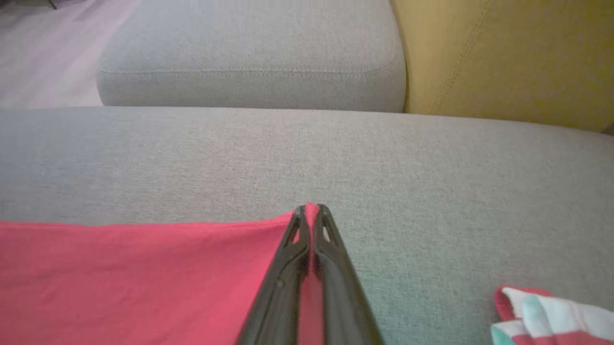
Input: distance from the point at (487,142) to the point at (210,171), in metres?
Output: About 0.267 metres, straight-line.
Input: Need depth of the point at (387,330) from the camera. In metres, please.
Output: 0.143 metres.
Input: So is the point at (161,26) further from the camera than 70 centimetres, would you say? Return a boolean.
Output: false
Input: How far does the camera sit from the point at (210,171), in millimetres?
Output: Depth: 226 millimetres.
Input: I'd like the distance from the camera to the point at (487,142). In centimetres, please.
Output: It's 22.5 centimetres away.
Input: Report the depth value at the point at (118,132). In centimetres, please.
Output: The point at (118,132) sits about 25.5 centimetres away.
